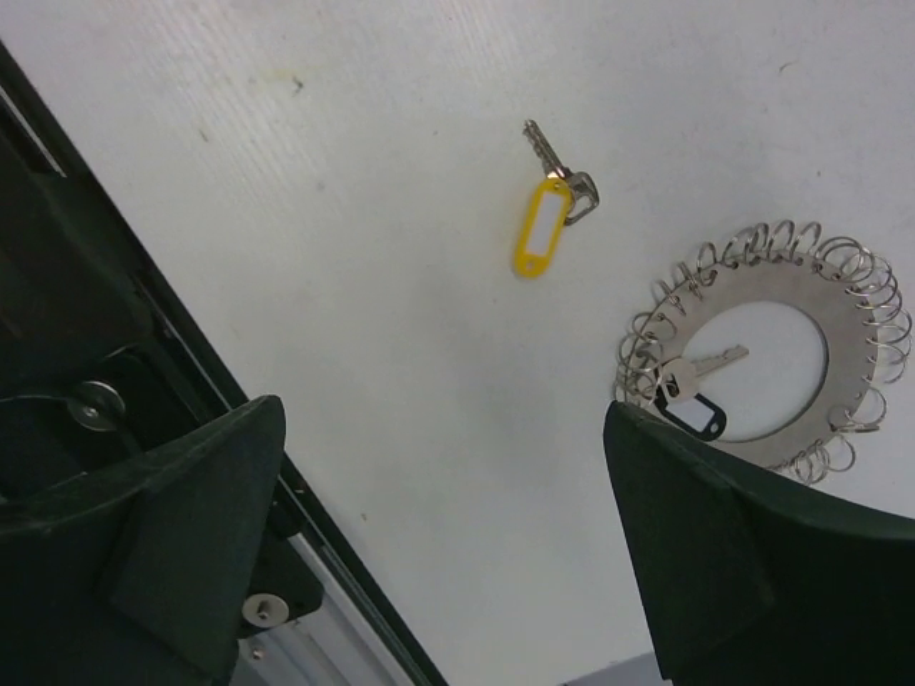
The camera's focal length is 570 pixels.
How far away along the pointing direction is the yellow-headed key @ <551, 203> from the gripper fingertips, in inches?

5.5

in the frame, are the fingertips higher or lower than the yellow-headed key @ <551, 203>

lower

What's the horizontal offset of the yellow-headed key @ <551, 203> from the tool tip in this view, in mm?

right 49

